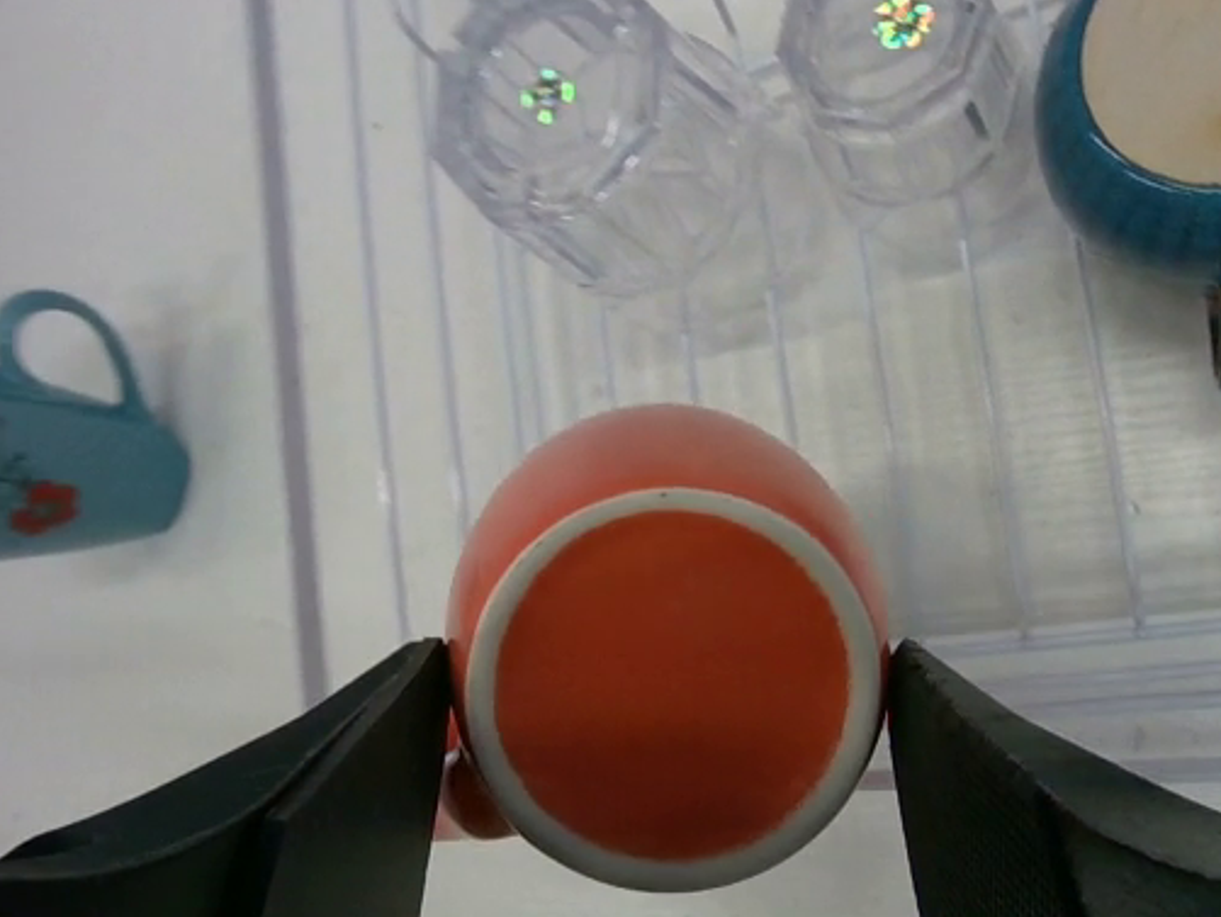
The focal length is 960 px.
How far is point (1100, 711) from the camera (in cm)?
27.4
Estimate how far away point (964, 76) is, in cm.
21.4
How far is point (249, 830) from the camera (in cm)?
7.9
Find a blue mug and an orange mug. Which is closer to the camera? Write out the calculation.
Blue mug: at (3, 463), depth: about 36.6 cm
Orange mug: at (667, 604), depth: about 12.7 cm
Depths: 12.7 < 36.6
Answer: orange mug
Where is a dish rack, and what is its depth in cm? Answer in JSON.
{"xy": [1176, 567], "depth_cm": 26.6}
